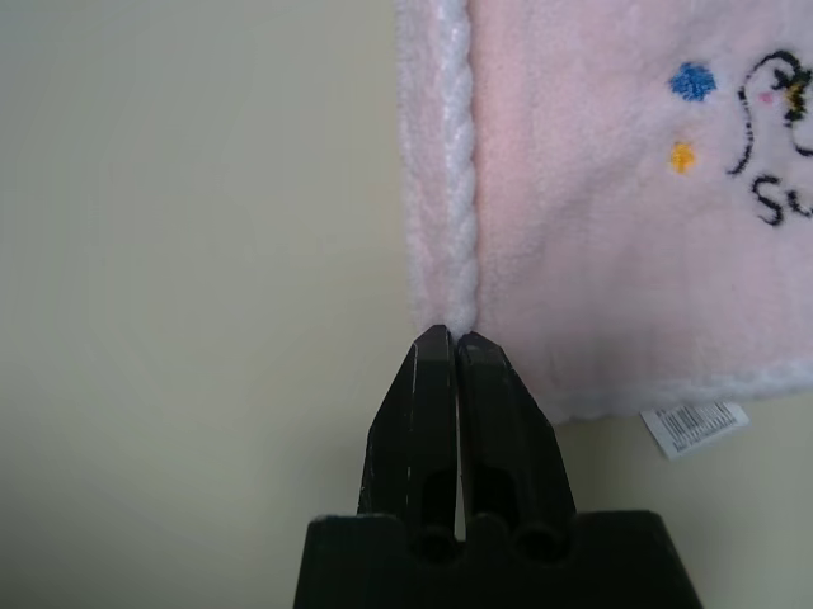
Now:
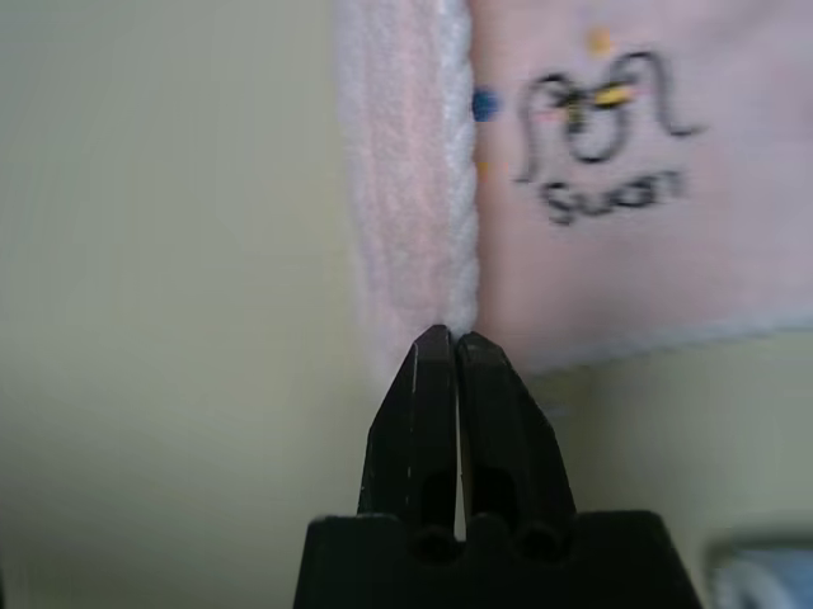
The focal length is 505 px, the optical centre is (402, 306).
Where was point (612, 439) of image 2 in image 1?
[629, 505]
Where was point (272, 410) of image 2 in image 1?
[240, 465]
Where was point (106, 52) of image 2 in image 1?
[63, 54]
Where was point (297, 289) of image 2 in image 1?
[273, 327]
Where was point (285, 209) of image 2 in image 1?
[261, 236]
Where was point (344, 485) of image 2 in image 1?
hidden
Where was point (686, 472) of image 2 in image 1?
[712, 544]
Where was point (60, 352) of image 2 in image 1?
out of view
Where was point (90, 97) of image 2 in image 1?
[43, 103]
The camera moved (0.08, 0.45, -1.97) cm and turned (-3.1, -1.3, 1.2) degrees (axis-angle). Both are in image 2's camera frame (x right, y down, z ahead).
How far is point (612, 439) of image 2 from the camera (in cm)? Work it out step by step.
Match in image 1: (629, 505)
Lens distortion: small
Corrected for the turn = (629, 505) rotated by (3.1, 1.3, -1.2) degrees = (642, 471)
Shift in y = 471 - 439 = 32 px
Pixels from centre = 471 - 306 = 165 px
Depth = (focal length × move down - pixels from centre × move ahead) / shift = (505 × 0.45 - 165 × (-1.97)) / 32 = (227.25 - (-325.05)) / 32 = 552.3 / 32 = 17.3 cm
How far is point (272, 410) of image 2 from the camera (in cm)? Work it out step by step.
Match in image 1: (240, 465)
Lens distortion: small
Corrected for the turn = (240, 465) rotated by (3.1, 1.3, -1.2) degrees = (258, 438)
Shift in y = 438 - 410 = 28 px
Pixels from centre = 438 - 306 = 132 px
Depth = (focal length × move down - pixels from centre × move ahead) / shift = (505 × 0.45 - 132 × (-1.97)) / 28 = (227.25 - (-260.04)) / 28 = 487.29 / 28 = 17.4 cm
